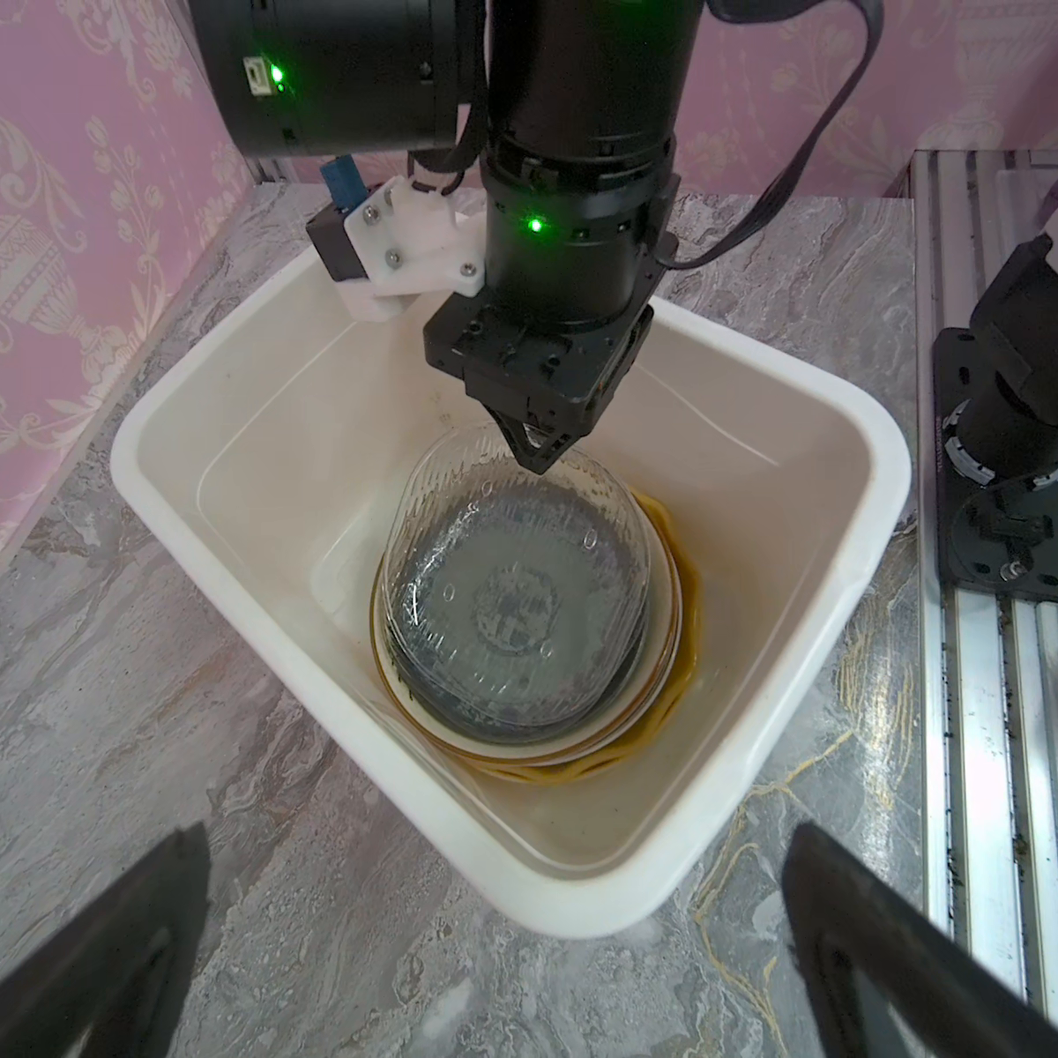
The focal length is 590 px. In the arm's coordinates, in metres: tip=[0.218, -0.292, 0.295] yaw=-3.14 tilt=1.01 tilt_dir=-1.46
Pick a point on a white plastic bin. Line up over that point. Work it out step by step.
White plastic bin: at (278, 441)
Going straight down, the gripper lands at: (554, 875)
Offset right in the image ~ -0.174 m
Offset up in the image ~ 0.234 m
Image right, in the arm's axes = (cos(yaw), sin(yaw)) = (cos(-3.14), sin(-3.14)) = (-1.000, -0.002)
Image up, in the arm's axes = (-sin(yaw), cos(yaw)) = (0.002, -1.000)
Move = offset right * image right + offset up * image up = -0.174 * (-1.000, -0.002) + 0.234 * (0.002, -1.000) = (0.174, -0.234) m
Goal = tip + move = (0.218, -0.292) + (0.174, -0.234) = (0.392, -0.526) m
Distance to move = sqrt(0.174**2 + (-0.234)**2) = 0.292 m
Lined up before the move (within 0.02 m)? 0.292 >= 0.02, so no
